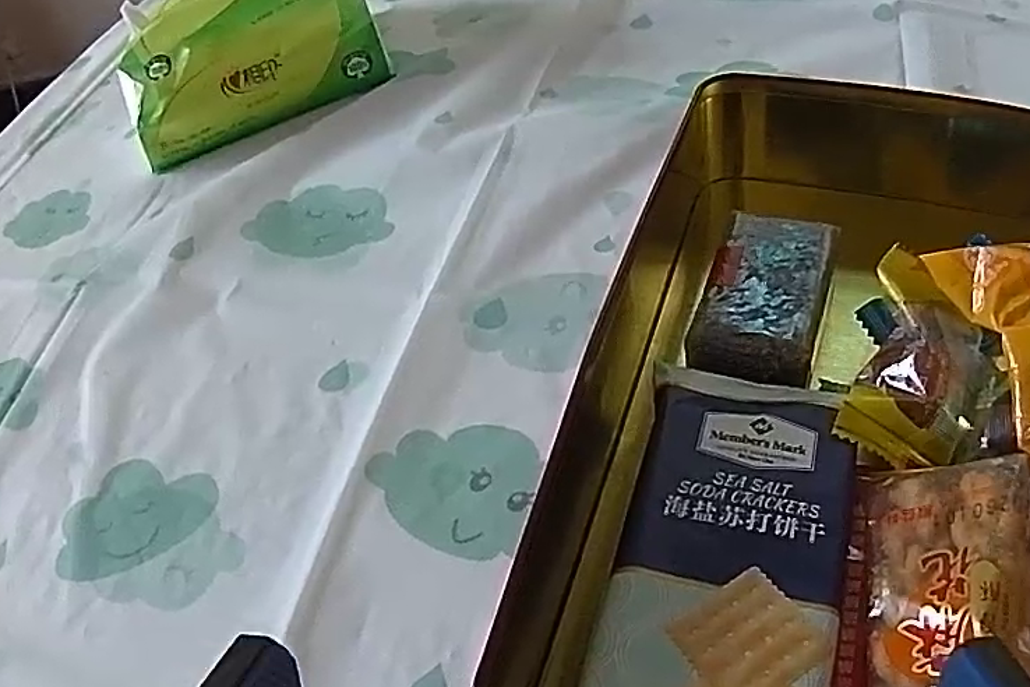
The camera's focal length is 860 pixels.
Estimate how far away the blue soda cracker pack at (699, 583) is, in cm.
19.6
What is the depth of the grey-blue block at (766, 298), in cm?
25.1
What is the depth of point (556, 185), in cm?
33.1
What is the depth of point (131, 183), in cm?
38.1
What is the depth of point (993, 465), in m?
0.191
